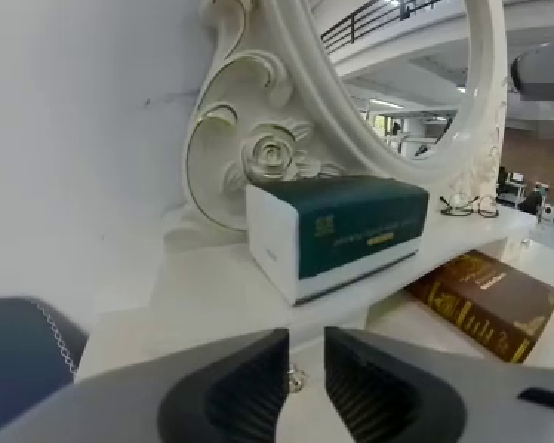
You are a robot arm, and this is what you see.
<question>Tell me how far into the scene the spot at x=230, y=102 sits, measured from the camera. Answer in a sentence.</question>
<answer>I'd say 212mm.</answer>
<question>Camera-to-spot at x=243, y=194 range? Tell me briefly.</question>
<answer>255mm from the camera.</answer>
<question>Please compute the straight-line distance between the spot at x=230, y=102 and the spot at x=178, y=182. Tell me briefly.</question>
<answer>~111mm</answer>
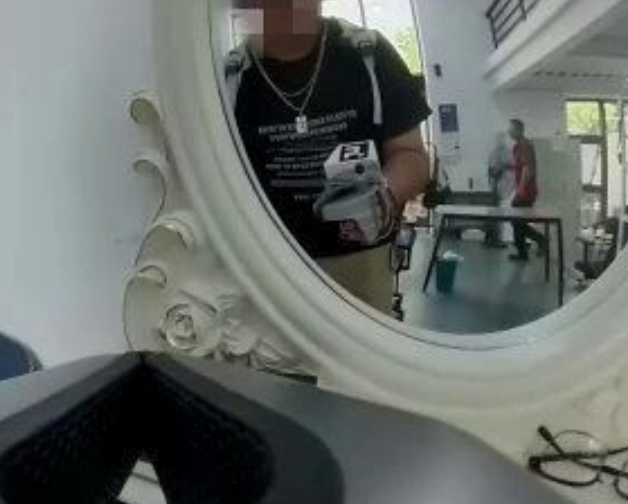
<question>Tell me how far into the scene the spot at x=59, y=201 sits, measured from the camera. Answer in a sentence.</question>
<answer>I'd say 360mm.</answer>
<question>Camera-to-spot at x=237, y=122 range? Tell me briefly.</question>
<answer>289mm from the camera.</answer>
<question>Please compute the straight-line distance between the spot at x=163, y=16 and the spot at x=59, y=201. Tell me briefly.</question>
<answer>~285mm</answer>
